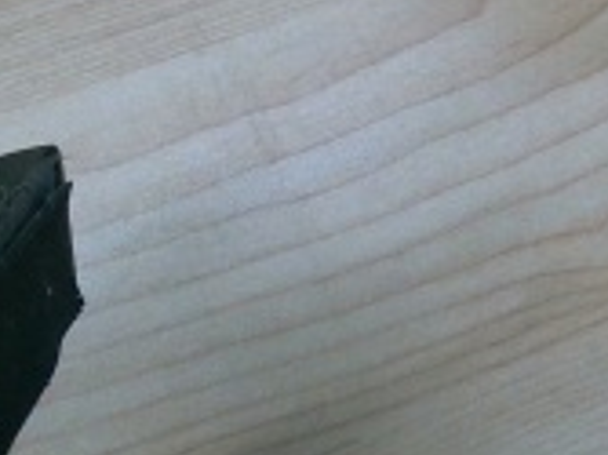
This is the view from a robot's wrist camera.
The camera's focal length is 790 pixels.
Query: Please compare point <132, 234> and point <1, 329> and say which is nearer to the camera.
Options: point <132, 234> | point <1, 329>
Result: point <1, 329>
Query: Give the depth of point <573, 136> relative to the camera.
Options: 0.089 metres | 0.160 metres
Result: 0.160 metres
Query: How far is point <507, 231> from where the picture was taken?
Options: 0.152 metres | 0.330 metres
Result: 0.152 metres
